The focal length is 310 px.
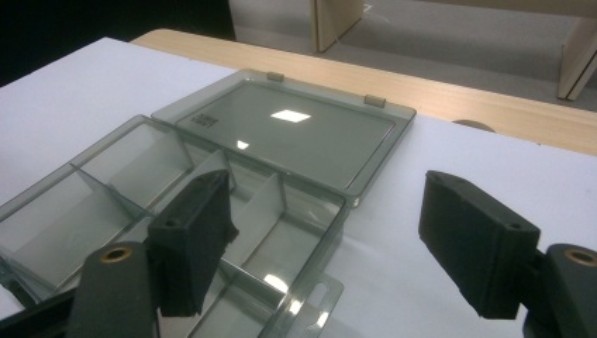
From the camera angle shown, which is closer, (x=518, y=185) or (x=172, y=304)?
(x=172, y=304)

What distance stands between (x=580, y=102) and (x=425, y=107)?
145.7 centimetres

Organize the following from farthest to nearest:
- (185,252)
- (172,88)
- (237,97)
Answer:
(172,88) → (237,97) → (185,252)

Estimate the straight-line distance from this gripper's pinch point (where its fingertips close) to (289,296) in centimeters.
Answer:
6.2

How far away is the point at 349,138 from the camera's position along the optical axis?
0.873 feet

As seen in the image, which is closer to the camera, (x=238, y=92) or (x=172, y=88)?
(x=238, y=92)

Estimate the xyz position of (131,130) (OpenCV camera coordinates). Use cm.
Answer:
(-13.8, -3.2, 25.2)

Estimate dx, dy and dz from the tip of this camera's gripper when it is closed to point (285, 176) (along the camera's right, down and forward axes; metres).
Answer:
(-0.017, -0.002, 0.083)

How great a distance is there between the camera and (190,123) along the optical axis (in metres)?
0.283

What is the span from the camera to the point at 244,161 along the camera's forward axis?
21.0cm

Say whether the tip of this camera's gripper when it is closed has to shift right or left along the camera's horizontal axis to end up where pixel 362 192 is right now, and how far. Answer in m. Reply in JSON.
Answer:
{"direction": "right", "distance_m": 0.032}

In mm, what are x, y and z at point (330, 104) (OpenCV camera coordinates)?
(31, -63, 300)

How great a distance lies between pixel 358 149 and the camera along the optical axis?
0.255 metres

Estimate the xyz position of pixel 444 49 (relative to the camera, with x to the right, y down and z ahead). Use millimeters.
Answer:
(819, -669, 1707)

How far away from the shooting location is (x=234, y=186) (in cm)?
24.1

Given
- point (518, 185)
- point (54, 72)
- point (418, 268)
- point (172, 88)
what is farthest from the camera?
point (54, 72)

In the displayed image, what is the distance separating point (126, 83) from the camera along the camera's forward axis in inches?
15.02

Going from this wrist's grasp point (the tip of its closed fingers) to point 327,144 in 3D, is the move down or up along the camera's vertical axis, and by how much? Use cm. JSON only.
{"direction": "up", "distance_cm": 2.8}

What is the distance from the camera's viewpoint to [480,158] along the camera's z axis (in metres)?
0.244

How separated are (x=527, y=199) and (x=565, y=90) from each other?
1.529 metres

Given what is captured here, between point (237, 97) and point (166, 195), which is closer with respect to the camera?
point (166, 195)

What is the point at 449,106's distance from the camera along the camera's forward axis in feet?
1.069

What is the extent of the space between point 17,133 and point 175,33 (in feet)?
0.973

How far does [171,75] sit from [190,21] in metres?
0.972

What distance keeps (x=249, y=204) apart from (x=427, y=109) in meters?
0.238

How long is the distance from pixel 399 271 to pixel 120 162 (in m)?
0.228

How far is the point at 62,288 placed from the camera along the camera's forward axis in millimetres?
196
